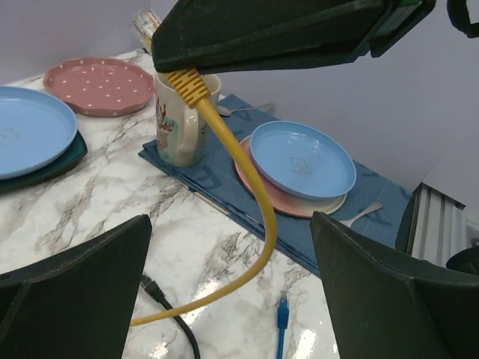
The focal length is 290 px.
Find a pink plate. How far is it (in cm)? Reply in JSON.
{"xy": [99, 86], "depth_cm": 56.7}
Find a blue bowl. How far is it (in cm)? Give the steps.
Location: (301, 160)
Endpoints: (251, 135), (353, 186)
Span in the image = sqrt((353 - 251)**2 + (186 - 135)**2) = 114 px
True span ~ 19.6 cm
Distance = focal length * true span / span in the image = 290 * 19.6 / 114 = 49.9 cm
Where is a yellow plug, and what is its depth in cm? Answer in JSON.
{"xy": [187, 81], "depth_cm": 11.4}
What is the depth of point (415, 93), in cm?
52.0
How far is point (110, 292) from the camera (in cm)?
10.5
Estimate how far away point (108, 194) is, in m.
0.410
